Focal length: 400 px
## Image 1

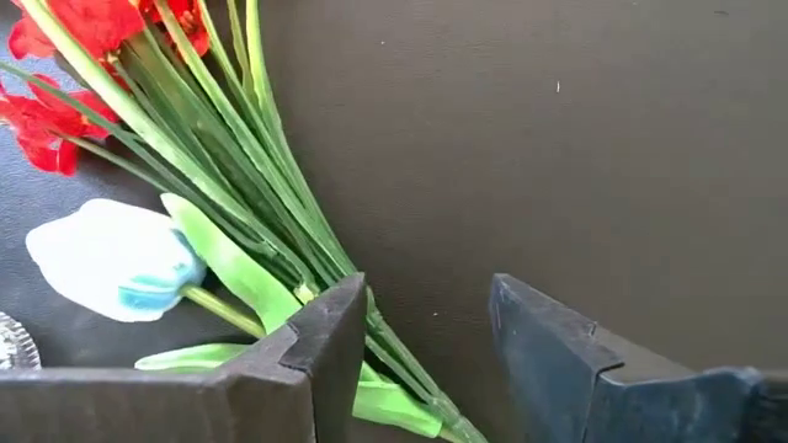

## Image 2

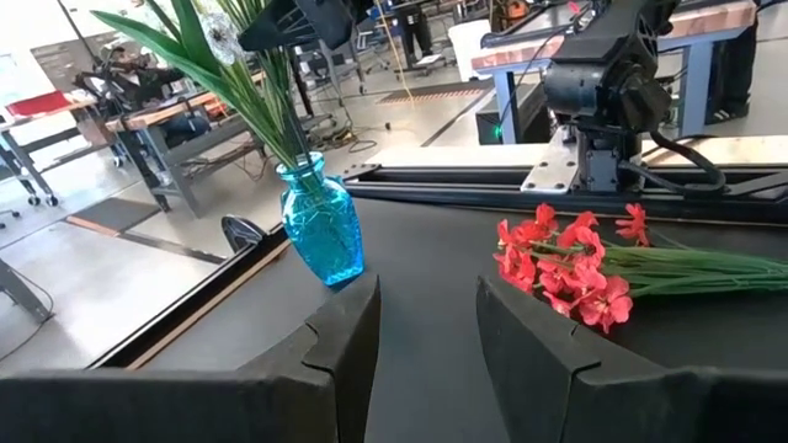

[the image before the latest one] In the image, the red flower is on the left.
